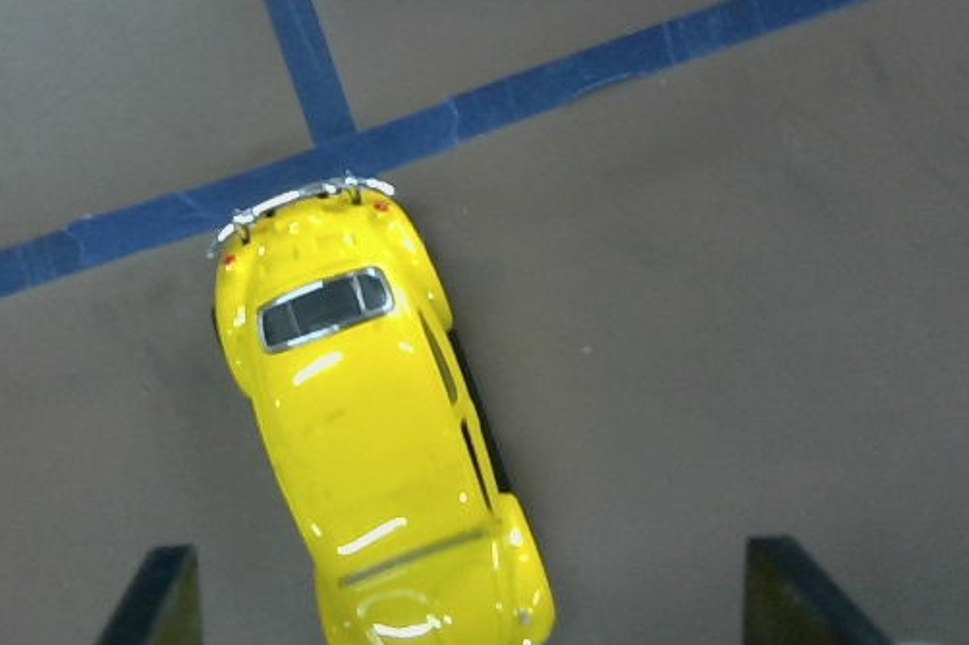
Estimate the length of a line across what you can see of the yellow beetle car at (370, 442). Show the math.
Actual size ≈ 4.2 cm
Endpoints: (276, 476), (476, 405)
Size in the image = √((476 − 276)² + (476 − 405)²) = 212 px
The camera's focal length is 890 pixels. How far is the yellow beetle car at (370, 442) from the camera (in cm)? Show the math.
Distance = focal length × actual size / size in the image = 890 × 4.2 / 212 = 17.6 cm
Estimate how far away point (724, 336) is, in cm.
20.2
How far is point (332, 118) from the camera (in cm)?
19.8
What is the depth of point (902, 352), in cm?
20.3
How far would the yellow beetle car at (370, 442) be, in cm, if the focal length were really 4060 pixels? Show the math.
Distance = focal length × actual size / size in the image = 4060 × 4.2 / 212 = 80.4 cm
